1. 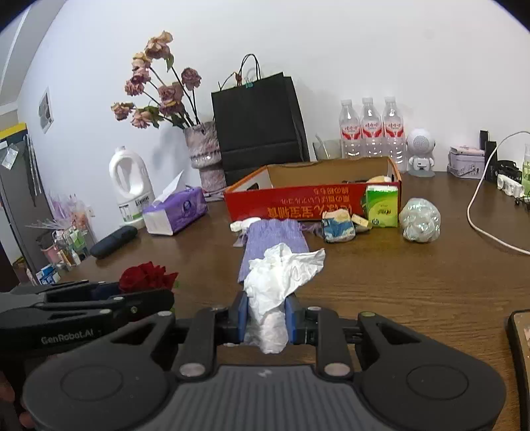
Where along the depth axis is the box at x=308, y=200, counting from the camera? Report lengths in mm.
406 mm.

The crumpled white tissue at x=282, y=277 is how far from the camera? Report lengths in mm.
135 mm.

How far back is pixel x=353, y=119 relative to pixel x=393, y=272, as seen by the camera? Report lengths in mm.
333 mm.

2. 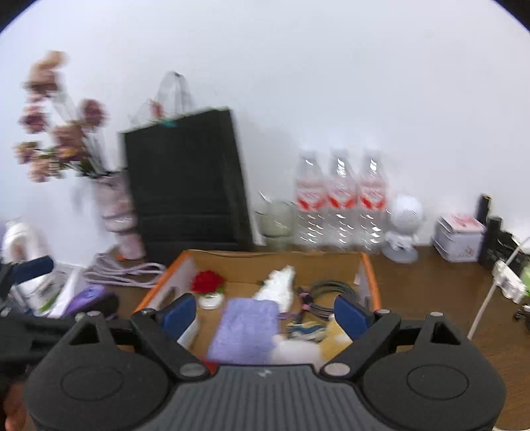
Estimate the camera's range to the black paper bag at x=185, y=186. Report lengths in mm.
448 mm.

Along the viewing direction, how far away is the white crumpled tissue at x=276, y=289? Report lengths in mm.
389 mm.

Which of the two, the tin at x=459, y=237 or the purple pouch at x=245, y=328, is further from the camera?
The tin.

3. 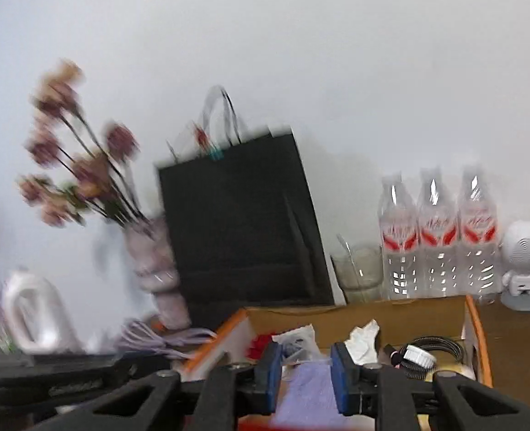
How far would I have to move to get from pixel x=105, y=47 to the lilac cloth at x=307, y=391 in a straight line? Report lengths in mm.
858 mm.

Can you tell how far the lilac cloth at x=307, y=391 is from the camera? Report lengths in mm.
338 mm.

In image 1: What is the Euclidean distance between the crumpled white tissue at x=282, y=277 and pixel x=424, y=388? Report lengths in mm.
98 mm.

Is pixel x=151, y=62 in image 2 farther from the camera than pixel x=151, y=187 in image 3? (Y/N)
N.

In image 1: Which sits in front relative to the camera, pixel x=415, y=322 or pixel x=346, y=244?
Pixel x=415, y=322.

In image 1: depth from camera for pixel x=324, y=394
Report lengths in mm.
47 mm.

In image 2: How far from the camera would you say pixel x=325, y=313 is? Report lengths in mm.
349 mm.

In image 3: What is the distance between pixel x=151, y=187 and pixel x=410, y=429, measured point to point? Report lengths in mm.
750 mm.

